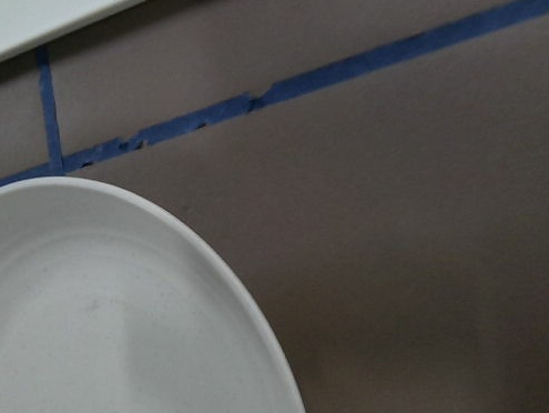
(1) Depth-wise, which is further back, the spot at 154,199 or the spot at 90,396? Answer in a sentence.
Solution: For the spot at 154,199 versus the spot at 90,396, the deeper object is the spot at 154,199.
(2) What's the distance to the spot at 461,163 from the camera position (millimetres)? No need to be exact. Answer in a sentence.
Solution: By my estimate, the spot at 461,163 is 211 millimeters from the camera.
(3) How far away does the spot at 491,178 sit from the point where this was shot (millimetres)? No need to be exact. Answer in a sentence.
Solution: The spot at 491,178 lies at roughly 206 millimeters from the camera.
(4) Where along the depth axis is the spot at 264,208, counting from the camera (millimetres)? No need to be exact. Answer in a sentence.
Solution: From the lens, the spot at 264,208 is about 243 millimeters away.
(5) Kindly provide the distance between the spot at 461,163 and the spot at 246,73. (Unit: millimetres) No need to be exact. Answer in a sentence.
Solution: The direct distance between the spot at 461,163 and the spot at 246,73 works out to 110 millimeters.
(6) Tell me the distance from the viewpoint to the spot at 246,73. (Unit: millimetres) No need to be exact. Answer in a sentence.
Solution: The spot at 246,73 sits 252 millimeters from the camera.
